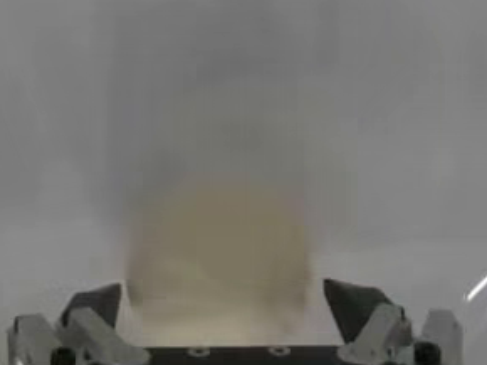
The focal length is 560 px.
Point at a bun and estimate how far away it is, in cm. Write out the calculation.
Pixel: (217, 244)
Edge pixels: (128, 263), (311, 263)
Apparent size = 311 - 128 = 183 px
True size ≈ 8.4 cm
Depth = focal length · true size / apparent size = 560 · 8.4 / 183 = 25.7 cm
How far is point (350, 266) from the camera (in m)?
0.262
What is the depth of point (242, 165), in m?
0.248
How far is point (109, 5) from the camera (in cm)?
23.0
